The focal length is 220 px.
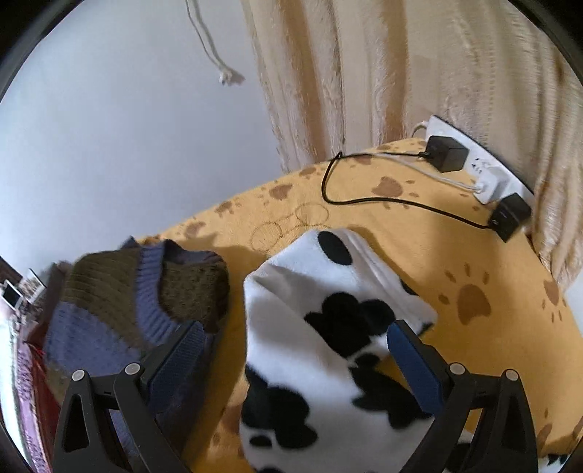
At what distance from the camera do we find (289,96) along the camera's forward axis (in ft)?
1.824

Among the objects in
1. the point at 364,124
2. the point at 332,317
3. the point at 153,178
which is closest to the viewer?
the point at 332,317

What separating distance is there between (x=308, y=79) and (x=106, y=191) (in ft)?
2.772

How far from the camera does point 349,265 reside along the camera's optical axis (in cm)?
15.9

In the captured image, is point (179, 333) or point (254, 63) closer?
point (179, 333)

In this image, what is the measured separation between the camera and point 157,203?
0.802 metres

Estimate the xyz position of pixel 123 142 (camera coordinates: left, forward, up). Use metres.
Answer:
(0.612, 0.560, 0.403)

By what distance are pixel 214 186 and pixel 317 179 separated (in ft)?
2.240

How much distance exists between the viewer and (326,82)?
1.530 feet

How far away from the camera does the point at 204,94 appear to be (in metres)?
0.568

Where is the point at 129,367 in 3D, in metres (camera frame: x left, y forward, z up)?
(0.063, 0.061, -0.043)

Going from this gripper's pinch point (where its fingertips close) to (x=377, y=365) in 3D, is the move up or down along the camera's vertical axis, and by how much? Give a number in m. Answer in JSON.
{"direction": "down", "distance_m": 0.044}

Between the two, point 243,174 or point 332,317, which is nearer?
point 332,317

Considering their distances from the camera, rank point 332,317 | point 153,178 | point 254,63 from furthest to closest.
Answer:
point 153,178, point 254,63, point 332,317

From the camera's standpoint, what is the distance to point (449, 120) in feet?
0.850

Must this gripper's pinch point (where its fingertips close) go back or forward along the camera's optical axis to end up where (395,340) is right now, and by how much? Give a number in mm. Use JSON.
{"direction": "back", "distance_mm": 34}

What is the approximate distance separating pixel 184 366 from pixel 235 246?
0.580 ft

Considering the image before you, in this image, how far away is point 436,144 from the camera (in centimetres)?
24.7

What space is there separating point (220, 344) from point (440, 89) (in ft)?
1.620

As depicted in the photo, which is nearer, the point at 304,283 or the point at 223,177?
the point at 304,283

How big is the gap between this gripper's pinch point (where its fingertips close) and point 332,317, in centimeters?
3.6

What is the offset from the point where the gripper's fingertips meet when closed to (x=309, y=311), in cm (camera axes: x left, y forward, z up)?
(-1.0, 2.3, -0.3)

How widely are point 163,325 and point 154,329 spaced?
0.43 inches

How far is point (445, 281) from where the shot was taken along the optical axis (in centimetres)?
17.5

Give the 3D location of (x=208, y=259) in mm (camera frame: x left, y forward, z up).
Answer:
(78, 197, -5)

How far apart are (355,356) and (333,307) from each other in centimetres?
3.8

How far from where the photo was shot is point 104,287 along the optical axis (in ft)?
0.609
